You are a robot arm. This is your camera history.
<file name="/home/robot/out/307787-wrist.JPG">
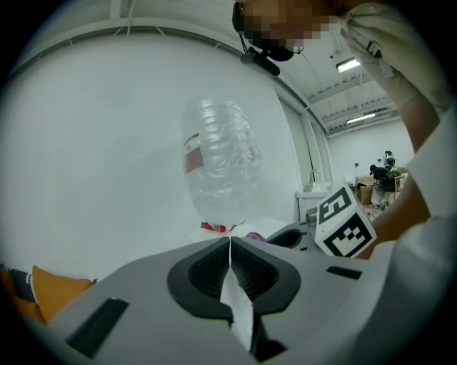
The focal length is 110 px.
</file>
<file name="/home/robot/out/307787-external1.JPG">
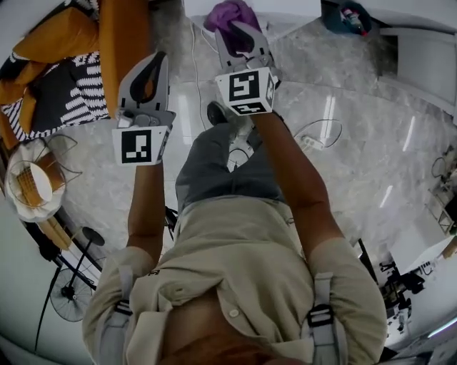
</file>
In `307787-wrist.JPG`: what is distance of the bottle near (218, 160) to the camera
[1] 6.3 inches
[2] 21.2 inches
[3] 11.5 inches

3

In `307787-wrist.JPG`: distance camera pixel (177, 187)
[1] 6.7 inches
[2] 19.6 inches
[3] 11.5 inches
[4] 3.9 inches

2

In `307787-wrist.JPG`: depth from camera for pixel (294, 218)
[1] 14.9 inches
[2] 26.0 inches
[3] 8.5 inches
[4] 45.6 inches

4

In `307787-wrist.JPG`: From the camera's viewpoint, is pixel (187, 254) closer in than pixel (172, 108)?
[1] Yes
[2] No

1

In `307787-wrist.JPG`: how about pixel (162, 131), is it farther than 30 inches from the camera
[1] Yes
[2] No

2

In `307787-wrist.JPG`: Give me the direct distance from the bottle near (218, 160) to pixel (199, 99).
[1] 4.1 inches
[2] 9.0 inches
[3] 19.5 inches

2

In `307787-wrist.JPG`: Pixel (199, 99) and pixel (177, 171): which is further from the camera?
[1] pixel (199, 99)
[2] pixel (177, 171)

2

